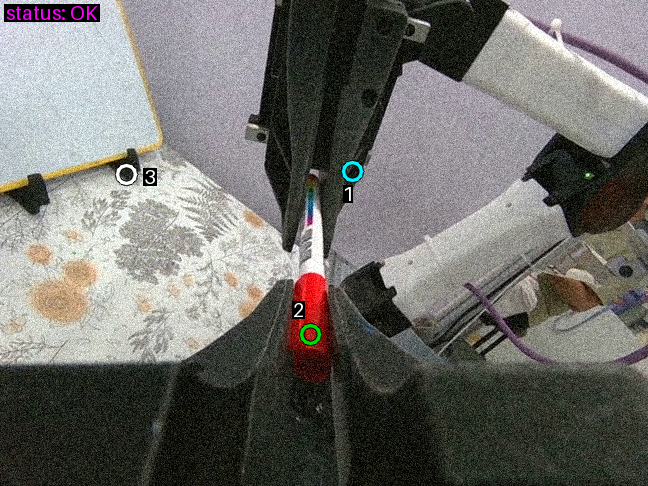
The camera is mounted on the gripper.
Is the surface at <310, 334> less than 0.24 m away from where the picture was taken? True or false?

true

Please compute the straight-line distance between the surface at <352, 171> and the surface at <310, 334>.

Between the surface at <352, 171> and the surface at <310, 334>, the distance is 0.15 m.

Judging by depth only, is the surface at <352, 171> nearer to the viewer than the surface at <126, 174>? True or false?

true

